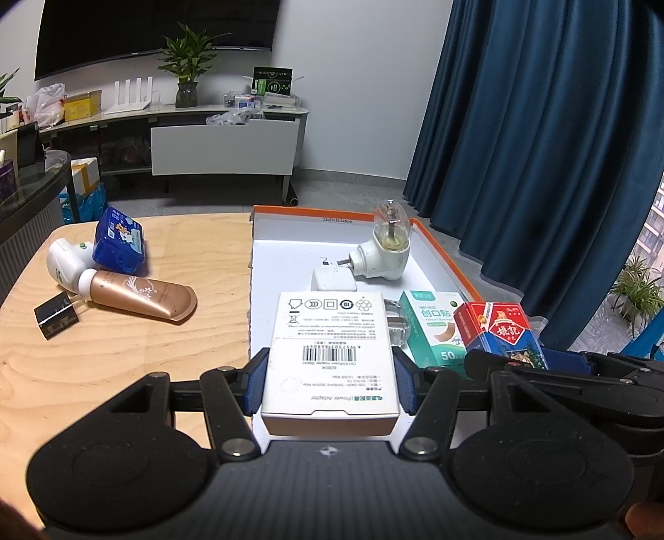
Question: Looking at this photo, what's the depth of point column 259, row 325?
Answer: Maybe 0.286 m.

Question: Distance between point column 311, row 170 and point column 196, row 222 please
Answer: Roughly 1.466 m.

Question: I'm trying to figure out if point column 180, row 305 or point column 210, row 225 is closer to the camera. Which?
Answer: Point column 180, row 305.

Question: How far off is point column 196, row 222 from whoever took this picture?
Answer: 0.425 m from the camera.

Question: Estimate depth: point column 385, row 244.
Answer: Around 0.333 m.

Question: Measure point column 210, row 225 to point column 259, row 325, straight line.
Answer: It comes to 0.217 m.

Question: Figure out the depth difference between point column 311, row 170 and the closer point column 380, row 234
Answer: Close to 1.432 m.

